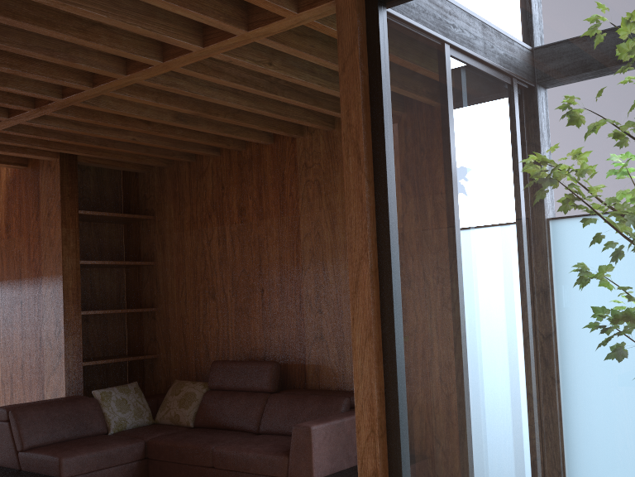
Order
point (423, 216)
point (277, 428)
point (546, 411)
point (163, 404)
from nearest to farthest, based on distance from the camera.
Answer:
point (546, 411), point (423, 216), point (277, 428), point (163, 404)

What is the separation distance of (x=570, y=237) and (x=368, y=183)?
78 cm

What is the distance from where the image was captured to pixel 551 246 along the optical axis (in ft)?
7.67

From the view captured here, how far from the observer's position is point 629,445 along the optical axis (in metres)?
2.15

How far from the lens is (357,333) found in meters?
2.72

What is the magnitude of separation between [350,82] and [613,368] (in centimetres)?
139

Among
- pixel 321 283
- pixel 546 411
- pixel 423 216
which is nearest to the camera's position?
pixel 546 411

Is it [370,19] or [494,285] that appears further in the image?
[370,19]

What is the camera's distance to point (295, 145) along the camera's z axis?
203 inches

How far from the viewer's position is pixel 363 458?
2676 millimetres

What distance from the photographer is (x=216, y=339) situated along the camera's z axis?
18.4 feet

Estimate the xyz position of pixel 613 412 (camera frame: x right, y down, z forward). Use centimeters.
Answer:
(91, 53, 219)

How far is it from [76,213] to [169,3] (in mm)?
3098

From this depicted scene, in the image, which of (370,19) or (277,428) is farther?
(277,428)

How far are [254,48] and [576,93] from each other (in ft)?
5.77

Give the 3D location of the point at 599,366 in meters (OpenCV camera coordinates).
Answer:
(0.87, 0.40, 2.22)

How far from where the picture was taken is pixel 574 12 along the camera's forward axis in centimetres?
232

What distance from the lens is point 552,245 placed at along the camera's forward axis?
2336 mm

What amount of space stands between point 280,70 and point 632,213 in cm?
206

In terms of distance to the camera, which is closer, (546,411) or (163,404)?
(546,411)

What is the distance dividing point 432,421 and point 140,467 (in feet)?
9.28

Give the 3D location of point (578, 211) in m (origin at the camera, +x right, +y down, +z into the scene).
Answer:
(0.83, -0.09, 2.29)

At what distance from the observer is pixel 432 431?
259cm
